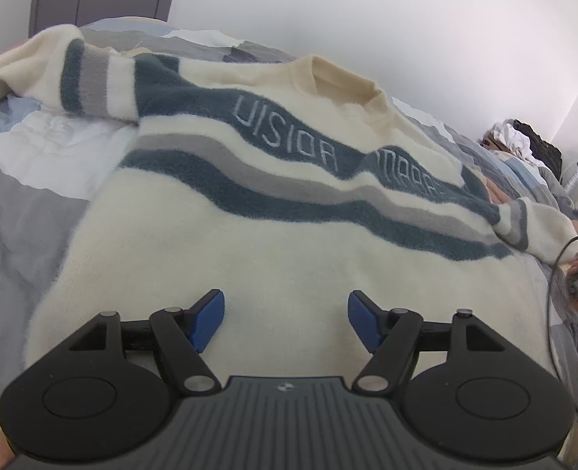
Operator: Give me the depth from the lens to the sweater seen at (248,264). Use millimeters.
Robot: Approx. 184 mm.
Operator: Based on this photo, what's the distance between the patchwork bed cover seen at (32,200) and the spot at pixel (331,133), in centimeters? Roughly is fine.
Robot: Approx. 34 cm.
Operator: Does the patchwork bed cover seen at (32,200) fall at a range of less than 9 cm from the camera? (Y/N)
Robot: N.
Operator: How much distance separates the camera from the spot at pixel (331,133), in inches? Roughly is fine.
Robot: Approx. 15 in.
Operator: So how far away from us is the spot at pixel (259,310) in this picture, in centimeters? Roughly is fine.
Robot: Approx. 16 cm.
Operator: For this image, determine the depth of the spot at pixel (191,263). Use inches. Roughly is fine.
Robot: Approx. 6 in.
